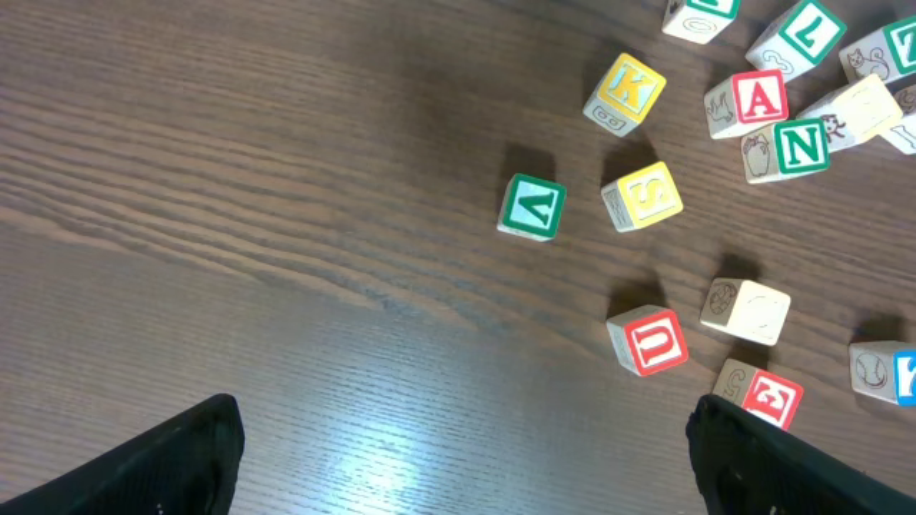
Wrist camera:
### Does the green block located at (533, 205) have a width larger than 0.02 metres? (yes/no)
yes

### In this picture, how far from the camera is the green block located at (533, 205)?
around 25.7 centimetres

